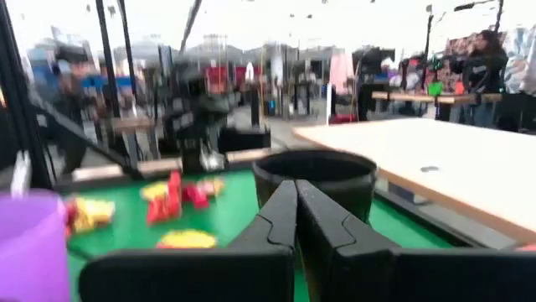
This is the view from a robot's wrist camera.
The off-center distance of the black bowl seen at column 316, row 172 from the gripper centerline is 7 centimetres to the right.
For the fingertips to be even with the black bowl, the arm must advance 33 centimetres.
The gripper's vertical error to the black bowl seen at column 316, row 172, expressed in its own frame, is 15 centimetres down.
